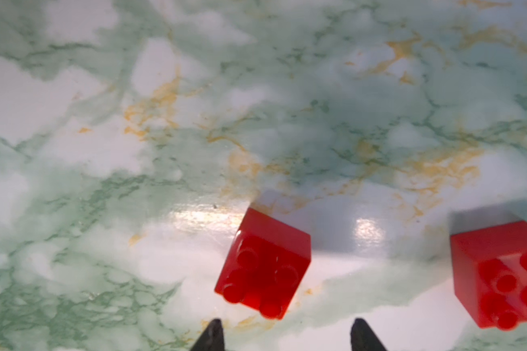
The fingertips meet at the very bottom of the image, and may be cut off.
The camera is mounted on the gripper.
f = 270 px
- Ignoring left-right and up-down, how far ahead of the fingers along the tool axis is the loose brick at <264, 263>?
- 1.9 cm
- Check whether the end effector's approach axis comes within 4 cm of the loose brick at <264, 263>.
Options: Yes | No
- Yes
